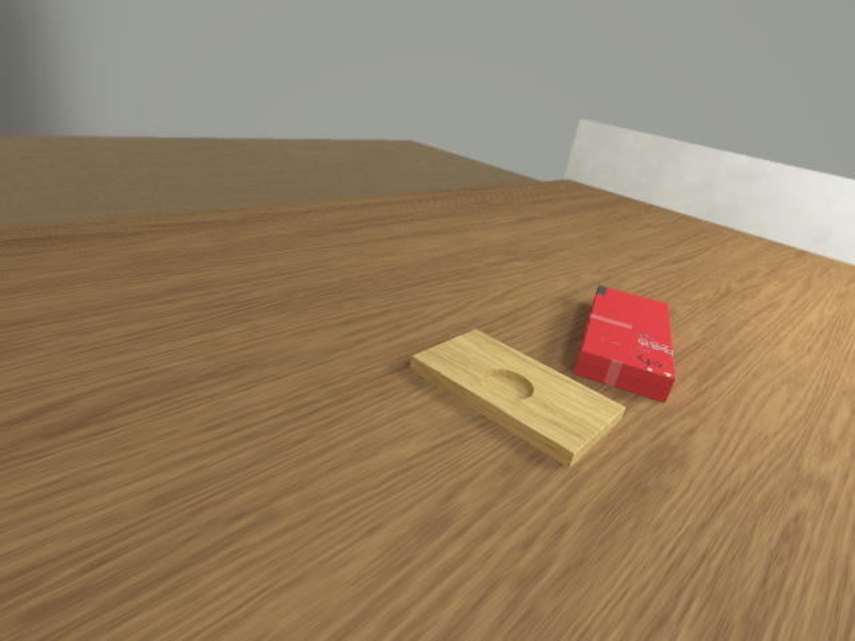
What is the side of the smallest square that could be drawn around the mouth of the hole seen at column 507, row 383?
around 3.8cm
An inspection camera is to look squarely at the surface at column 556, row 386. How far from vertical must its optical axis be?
around 0°
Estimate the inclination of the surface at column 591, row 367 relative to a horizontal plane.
around 90°
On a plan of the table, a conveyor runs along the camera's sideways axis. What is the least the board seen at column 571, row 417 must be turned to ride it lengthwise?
around 42°
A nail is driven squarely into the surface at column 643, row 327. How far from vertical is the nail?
around 0°
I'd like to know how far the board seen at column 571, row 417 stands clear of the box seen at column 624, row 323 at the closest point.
around 2.6cm
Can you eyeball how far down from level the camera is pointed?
around 26°
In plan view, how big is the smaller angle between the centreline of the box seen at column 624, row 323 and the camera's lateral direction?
around 69°
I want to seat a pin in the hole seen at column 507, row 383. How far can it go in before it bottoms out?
around 0.6cm
